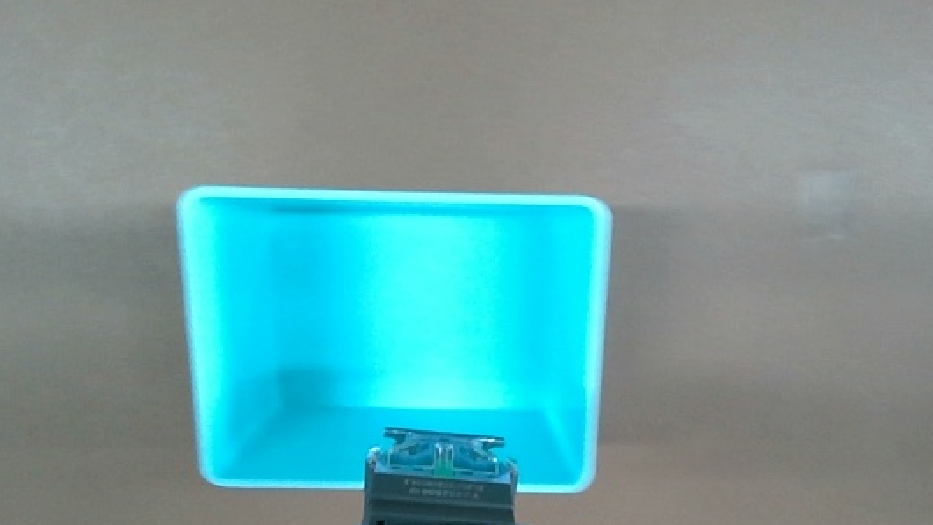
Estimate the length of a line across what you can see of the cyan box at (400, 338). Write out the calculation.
Real span ≈ 14.5 cm
Edges: (190, 336), (603, 341)
Apparent span = √((603 − 190)² + (341 − 336)²) = 413 px
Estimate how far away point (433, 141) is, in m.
0.290
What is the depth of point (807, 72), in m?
0.286
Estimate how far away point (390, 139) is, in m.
0.290
